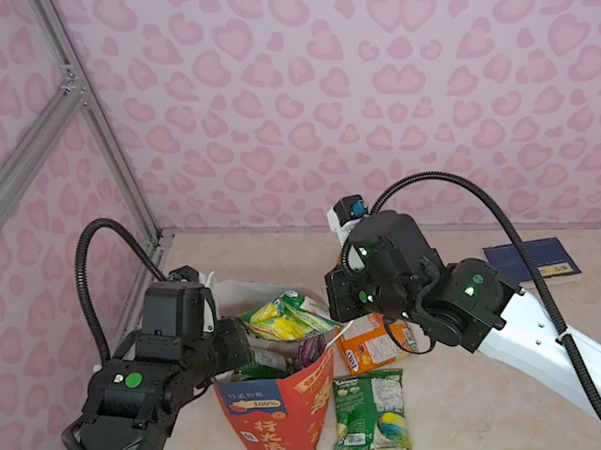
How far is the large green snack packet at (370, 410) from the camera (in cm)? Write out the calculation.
Endpoints: (367, 372), (372, 449)
Actual size ≈ 14.0 cm
Size in pixels = sqrt((372 - 367)^2 + (449 - 372)^2) = 77 px
Focal length ≈ 510 px
Distance from the camera = focal length * actual size / size in pixels = 510 * 14.0 / 77 = 92.7 cm
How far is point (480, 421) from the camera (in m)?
0.924
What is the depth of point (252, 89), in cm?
98.7
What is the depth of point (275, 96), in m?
1.003
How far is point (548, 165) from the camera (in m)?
1.138
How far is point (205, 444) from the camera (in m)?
0.897
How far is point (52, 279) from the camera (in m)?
0.899
